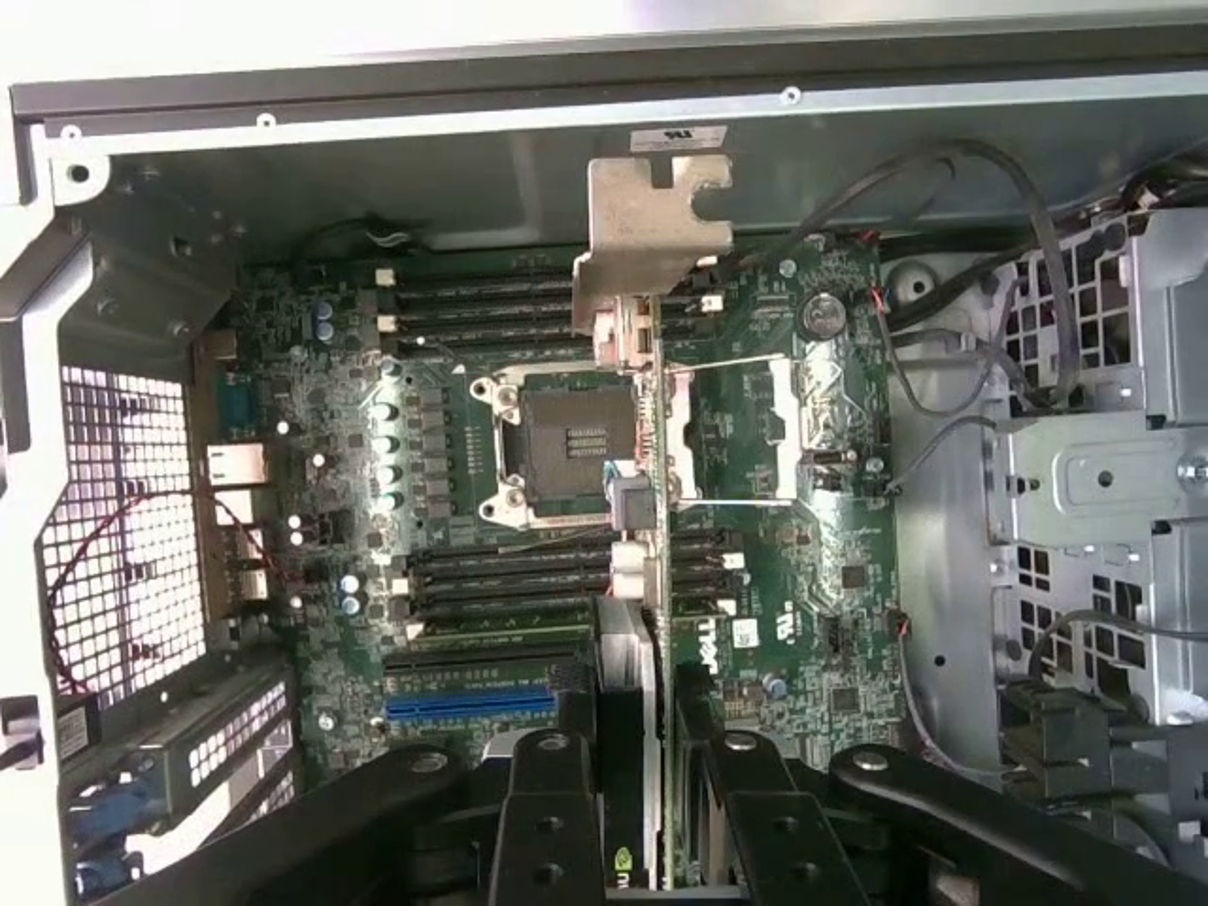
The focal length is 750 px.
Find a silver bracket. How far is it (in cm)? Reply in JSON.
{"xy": [1084, 480], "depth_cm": 27.3}
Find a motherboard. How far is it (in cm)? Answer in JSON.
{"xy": [450, 495], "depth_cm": 34.2}
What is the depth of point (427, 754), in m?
0.101
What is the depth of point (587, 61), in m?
0.194
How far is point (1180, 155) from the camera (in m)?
0.278
